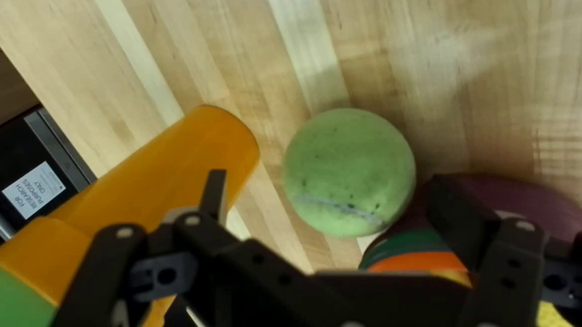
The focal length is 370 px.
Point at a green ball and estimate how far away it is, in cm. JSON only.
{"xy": [349, 171], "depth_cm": 15.5}
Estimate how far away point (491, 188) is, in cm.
17.3
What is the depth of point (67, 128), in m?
0.393
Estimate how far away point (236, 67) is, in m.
0.223
